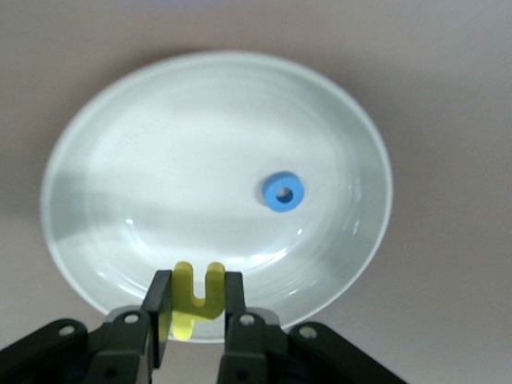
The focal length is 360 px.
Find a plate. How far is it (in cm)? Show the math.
Pixel: (159, 180)
Opposite edges: (46, 172), (390, 199)
Size in pixels = √((390 − 46)² + (199 − 172)²) = 345 px
True size ≈ 19.0 cm
Depth = focal length × true size / size in pixels = 360 × 19.0 / 345 = 19.8 cm
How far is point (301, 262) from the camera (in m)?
0.244
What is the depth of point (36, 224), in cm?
22.4
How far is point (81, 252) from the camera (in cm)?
21.9
